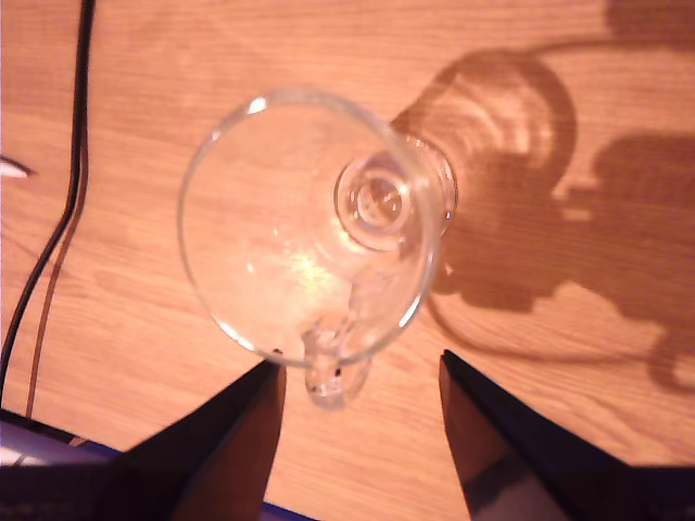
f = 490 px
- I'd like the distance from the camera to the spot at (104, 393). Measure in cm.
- 27.9 centimeters.
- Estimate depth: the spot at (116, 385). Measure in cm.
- 27.6 centimeters.
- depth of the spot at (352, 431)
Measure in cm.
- 24.5 centimeters.
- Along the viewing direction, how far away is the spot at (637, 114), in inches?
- 7.5 inches.
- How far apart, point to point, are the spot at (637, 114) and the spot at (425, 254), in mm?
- 98 millimeters.
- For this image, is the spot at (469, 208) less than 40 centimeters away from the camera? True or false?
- True.
